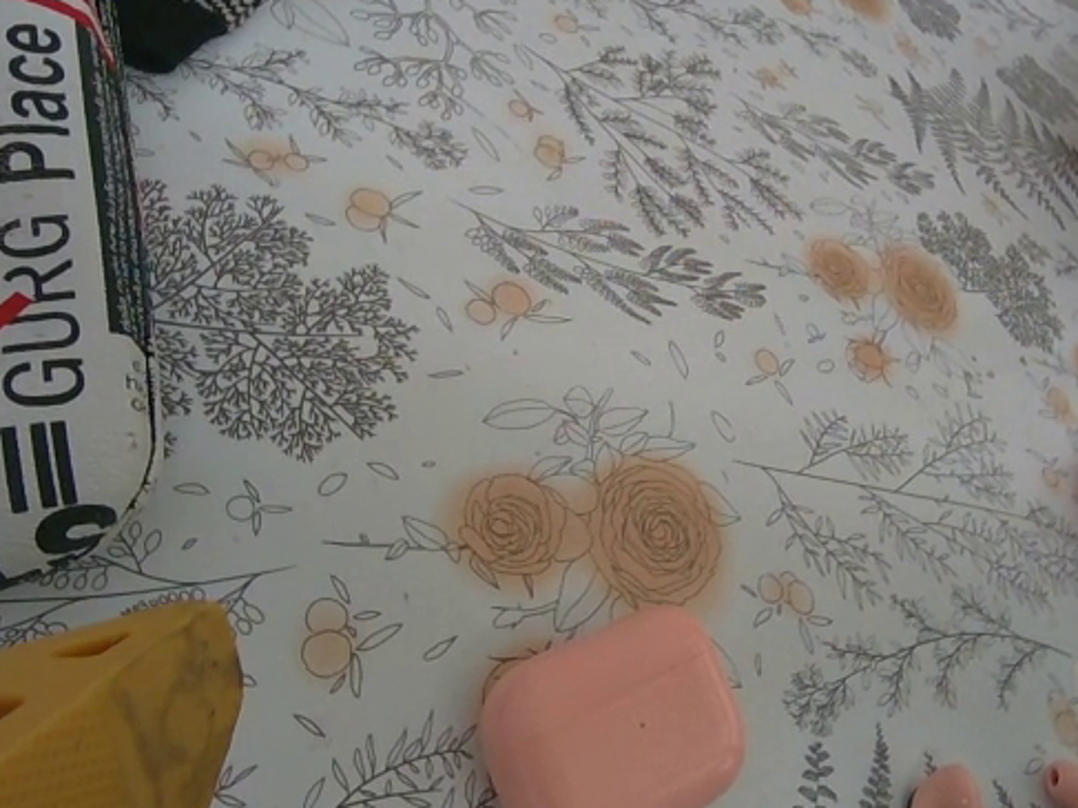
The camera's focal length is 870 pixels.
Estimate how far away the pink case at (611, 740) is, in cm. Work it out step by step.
Actual size ≈ 5.8 cm
Edges: (497, 786), (732, 692)
Size in the image = sqrt((732 - 497)^2 + (786 - 692)^2) = 253 px
Depth = focal length * actual size / size in the image = 870 * 5.8 / 253 = 19.9 cm
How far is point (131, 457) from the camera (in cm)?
16.1
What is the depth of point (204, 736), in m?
0.086
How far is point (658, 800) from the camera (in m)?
0.184
